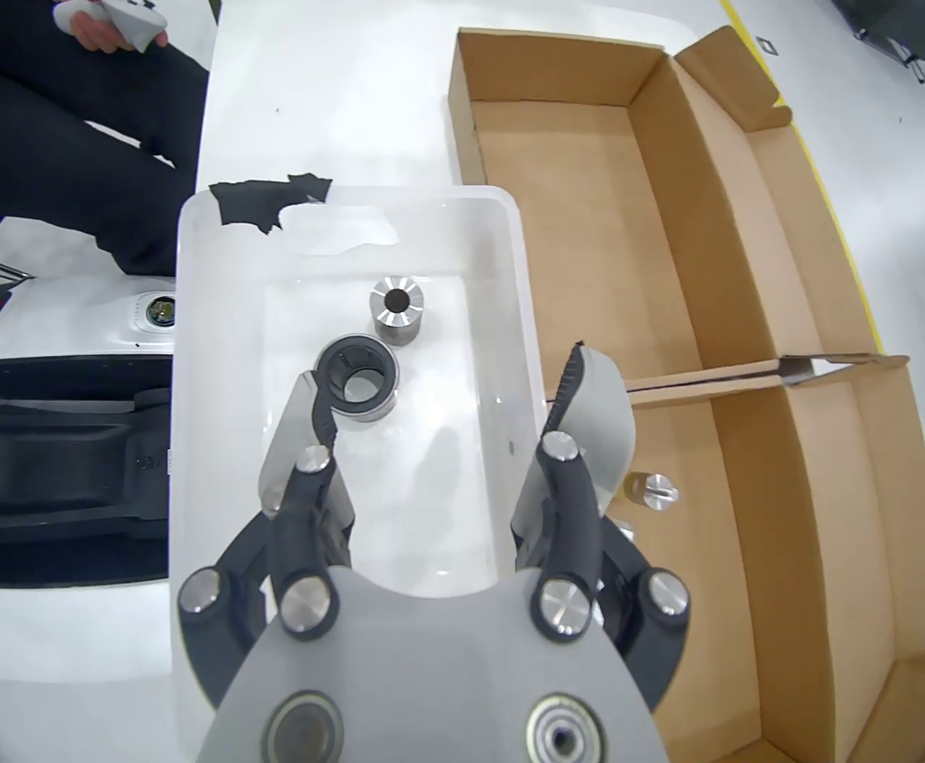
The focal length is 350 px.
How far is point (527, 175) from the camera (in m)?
0.33
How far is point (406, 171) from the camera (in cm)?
32.2
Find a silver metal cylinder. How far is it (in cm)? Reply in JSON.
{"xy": [397, 308], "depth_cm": 24.5}
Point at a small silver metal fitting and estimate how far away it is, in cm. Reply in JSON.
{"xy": [650, 492], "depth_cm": 23.9}
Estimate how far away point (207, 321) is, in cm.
20.7
